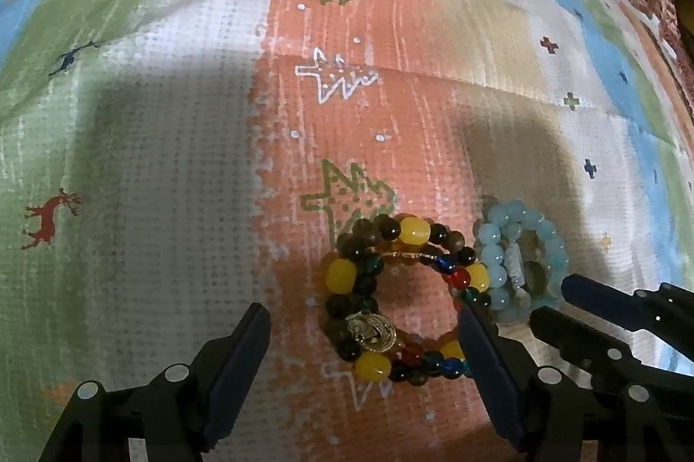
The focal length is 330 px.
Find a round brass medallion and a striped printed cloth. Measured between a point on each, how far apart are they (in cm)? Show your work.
Round brass medallion: at (372, 330), depth: about 12.7 cm
Striped printed cloth: at (142, 139), depth: about 12.0 cm
Offset across the image: about 12.8 cm
Depth offset = 12.7 - 12.0 = 0.7 cm
Total distance = sqrt(offset across the image^2 + depth offset^2) = sqrt(12.8^2 + 0.7^2) = 12.8 cm
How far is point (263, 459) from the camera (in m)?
0.104
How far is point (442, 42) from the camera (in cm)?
18.8
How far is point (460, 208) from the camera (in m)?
0.162
